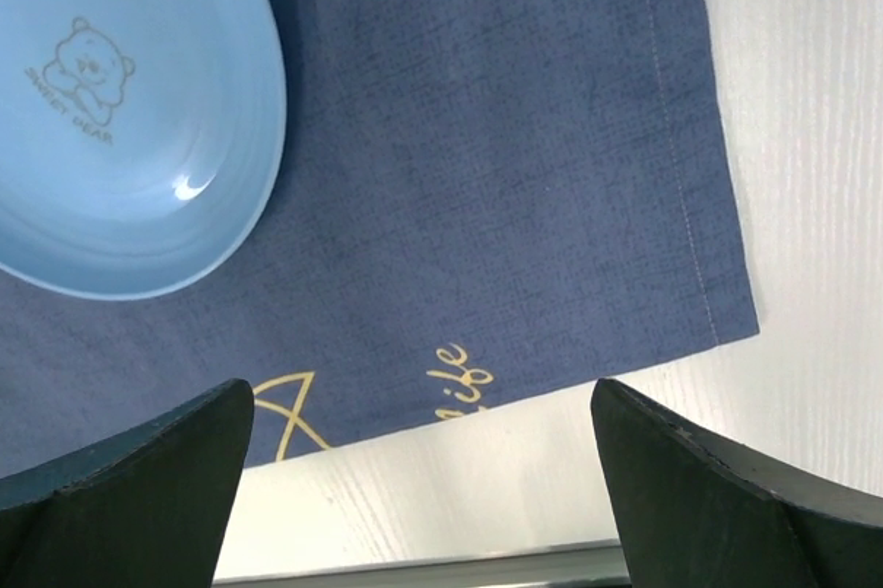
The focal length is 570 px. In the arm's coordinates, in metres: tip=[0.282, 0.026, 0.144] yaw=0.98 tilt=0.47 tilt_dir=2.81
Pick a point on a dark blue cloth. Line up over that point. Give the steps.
Dark blue cloth: pixel (498, 225)
Where the gripper would land: (458, 241)
Error right in the image ≈ 0.018 m
Error up in the image ≈ 0.009 m
Image right, in the arm's axes = (cos(yaw), sin(yaw)) = (cos(0.98), sin(0.98)) = (0.557, 0.830)
Image up, in the arm's axes = (-sin(yaw), cos(yaw)) = (-0.830, 0.557)
Move = error right × image right + error up × image up = 0.018 × (0.557, 0.830) + 0.009 × (-0.830, 0.557) = (0.003, 0.020) m
Goal = tip + move = (0.282, 0.026) + (0.003, 0.020) = (0.285, 0.046) m
Distance to move = √(0.003² + 0.020²) = 0.02022 m
Already lined up (within 0.02 m)? 0.02022 ≥ 0.02, so no
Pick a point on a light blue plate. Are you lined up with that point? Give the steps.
Light blue plate: pixel (129, 78)
Where the gripper would land: (458, 241)
Error right in the image ≈ -0.146 m
Error up in the image ≈ 0.068 m
Image right, in the arm's axes = (cos(yaw), sin(yaw)) = (cos(0.98), sin(0.98)) = (0.557, 0.830)
Image up, in the arm's axes = (-sin(yaw), cos(yaw)) = (-0.830, 0.557)
Move = error right × image right + error up × image up = -0.146 × (0.557, 0.830) + 0.068 × (-0.830, 0.557) = (-0.138, -0.083) m
Goal = tip + move = (0.282, 0.026) + (-0.138, -0.083) = (0.144, -0.057) m
Distance to move = √((-0.138)² + (-0.083)²) = 0.161 m
Lined up (within 0.02 m)? 0.161 ≥ 0.02, so no
